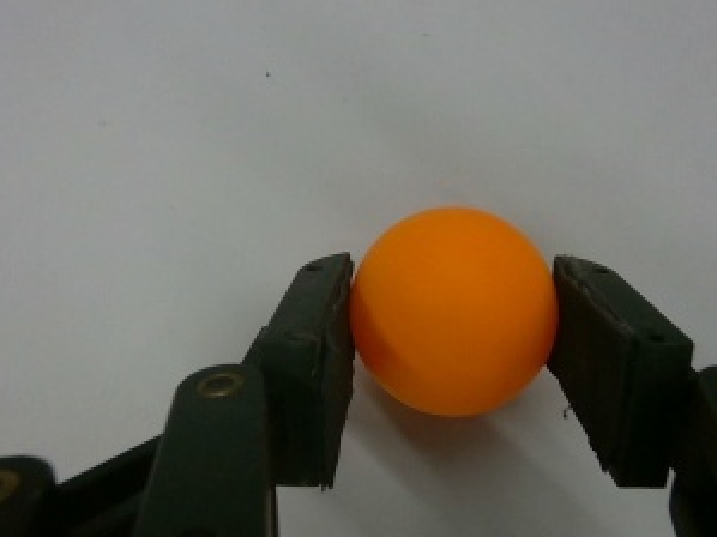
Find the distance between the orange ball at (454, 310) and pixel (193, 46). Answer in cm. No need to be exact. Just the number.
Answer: 11
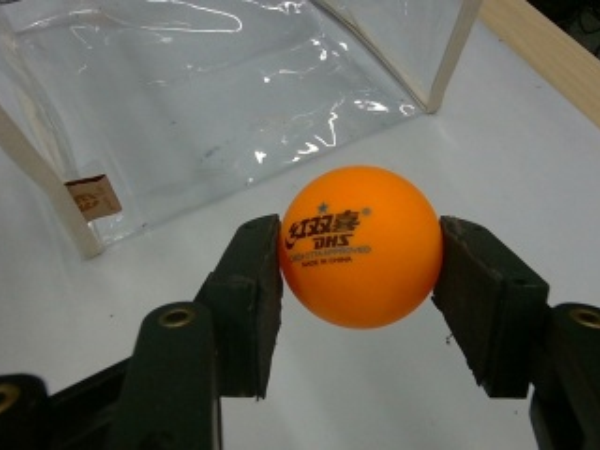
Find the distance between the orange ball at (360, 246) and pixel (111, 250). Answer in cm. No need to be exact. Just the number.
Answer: 20
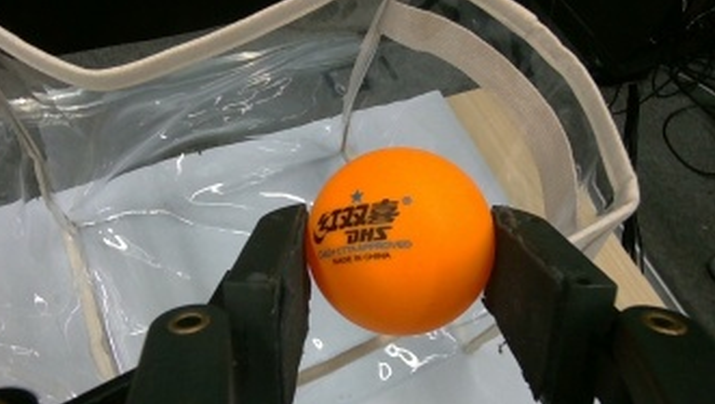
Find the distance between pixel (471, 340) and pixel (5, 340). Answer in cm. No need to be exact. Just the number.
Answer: 32
